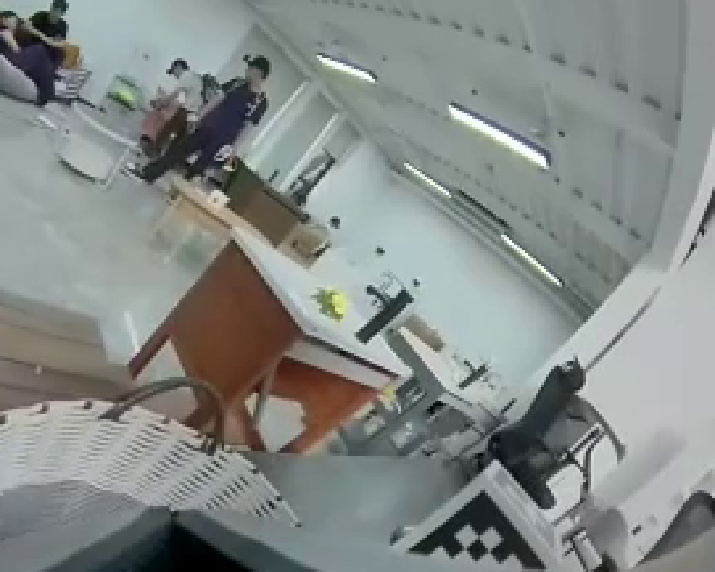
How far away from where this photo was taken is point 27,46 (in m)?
2.888

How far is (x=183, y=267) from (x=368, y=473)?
1867 millimetres

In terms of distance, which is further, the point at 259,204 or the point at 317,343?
the point at 259,204

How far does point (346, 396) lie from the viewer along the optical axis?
1.395 m

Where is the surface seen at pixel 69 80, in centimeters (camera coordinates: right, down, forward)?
(-318.7, -266.9, 372.2)

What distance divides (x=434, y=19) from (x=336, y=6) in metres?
1.334

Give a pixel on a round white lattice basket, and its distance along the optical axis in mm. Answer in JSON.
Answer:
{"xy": [30, 457], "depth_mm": 233}

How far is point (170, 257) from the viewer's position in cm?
259.9

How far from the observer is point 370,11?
4.018 meters

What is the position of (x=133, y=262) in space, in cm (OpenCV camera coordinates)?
(-127.2, -16.1, 207.8)

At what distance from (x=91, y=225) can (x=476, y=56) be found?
3645 millimetres

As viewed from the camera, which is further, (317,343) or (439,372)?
(439,372)

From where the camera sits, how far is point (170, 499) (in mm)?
371

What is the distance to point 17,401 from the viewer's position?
2.196ft

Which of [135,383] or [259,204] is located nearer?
[135,383]

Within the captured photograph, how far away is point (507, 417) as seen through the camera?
3.546 meters

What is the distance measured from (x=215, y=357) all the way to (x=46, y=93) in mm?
4088

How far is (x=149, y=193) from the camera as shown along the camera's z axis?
135.12 inches
